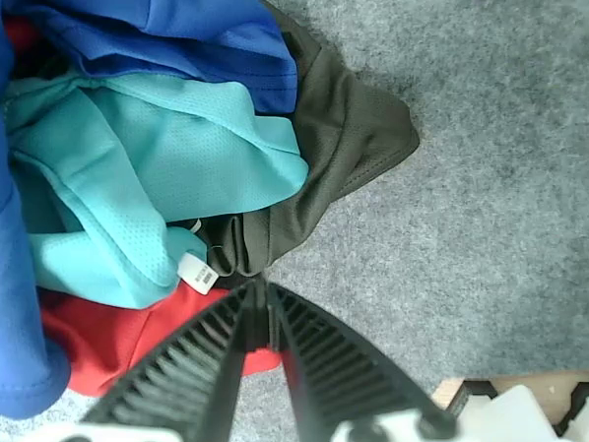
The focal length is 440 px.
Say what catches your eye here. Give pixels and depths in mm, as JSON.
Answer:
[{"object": "red shirt", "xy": [115, 339], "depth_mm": 175}]

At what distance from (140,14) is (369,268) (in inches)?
6.26

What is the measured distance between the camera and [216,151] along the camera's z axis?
163mm

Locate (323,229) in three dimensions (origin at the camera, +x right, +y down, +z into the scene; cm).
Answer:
(1.6, 0.5, 24.0)

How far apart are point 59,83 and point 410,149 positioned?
0.487ft

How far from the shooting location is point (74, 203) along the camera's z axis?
13.4cm

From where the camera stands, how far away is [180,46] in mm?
167

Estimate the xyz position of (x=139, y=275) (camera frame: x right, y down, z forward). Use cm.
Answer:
(-4.6, 1.6, 13.1)

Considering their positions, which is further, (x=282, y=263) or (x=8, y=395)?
(x=282, y=263)

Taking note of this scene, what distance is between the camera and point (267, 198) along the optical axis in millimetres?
187

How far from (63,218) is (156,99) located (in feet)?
0.167

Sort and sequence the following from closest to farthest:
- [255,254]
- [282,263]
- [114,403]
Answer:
[114,403]
[255,254]
[282,263]

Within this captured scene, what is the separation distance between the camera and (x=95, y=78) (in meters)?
0.155

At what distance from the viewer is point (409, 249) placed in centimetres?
23.2

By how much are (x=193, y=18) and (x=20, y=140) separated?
7.3 cm

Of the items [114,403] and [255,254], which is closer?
[114,403]

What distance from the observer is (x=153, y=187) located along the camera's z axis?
15.6 centimetres

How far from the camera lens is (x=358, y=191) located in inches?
9.16
